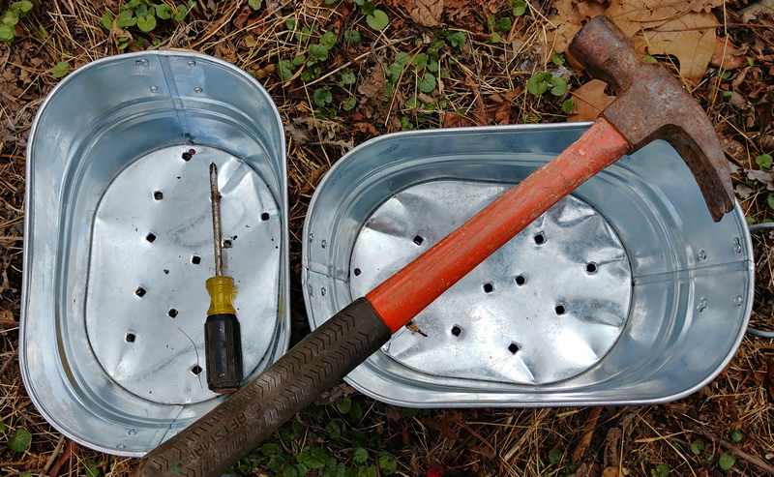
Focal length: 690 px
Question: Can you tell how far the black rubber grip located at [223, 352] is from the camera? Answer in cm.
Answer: Approx. 38.3 centimetres

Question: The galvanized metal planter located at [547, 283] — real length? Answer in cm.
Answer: Approx. 28.0 centimetres

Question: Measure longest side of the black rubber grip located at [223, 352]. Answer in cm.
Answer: Approx. 4.4 centimetres

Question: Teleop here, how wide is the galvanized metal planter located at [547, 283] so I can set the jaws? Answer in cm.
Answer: Approx. 17.5 centimetres

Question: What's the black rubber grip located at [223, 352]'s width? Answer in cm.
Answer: Approx. 2.0 centimetres

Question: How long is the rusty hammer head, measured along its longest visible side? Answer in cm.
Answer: Approx. 11.8 centimetres

